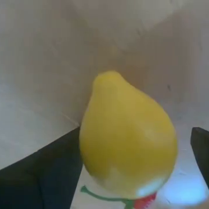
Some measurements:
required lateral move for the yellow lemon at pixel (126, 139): Left.
